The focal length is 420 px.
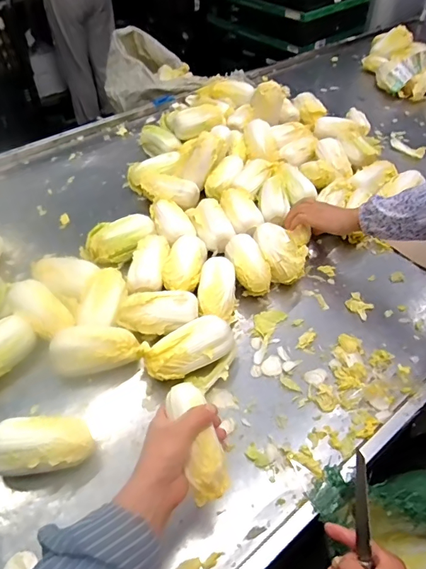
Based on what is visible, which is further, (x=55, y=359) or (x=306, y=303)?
(x=306, y=303)

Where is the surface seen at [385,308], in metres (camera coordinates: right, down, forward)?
(0.318, 0.044, 0.771)

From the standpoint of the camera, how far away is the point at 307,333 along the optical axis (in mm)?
732

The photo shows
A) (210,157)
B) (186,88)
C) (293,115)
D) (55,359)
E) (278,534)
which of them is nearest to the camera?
(278,534)

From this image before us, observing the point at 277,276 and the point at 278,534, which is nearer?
the point at 278,534

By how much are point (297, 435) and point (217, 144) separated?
25.16 inches

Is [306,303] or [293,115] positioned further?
[293,115]

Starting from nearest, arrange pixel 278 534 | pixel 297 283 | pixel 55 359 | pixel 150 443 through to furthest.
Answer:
1. pixel 150 443
2. pixel 278 534
3. pixel 55 359
4. pixel 297 283

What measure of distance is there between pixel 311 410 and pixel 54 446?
0.369 m

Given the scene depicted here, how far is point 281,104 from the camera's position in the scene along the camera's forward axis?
1.109 metres

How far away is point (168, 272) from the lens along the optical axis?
0.757 m

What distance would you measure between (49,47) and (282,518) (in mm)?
2528

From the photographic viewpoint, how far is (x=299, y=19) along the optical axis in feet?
4.785

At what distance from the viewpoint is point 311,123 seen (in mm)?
1136

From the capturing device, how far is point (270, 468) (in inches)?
22.61

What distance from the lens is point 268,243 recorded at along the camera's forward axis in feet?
2.635

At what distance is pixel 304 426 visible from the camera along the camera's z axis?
2.030 feet

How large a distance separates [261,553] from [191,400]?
0.719ft

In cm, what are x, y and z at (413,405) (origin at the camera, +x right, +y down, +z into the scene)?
(29.8, 17.9, 61.9)

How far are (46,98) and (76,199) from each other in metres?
1.842

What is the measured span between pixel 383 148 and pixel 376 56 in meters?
0.468

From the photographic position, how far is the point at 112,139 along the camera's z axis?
3.805 feet

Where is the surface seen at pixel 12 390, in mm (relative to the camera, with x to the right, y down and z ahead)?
(-320, 169, 675)
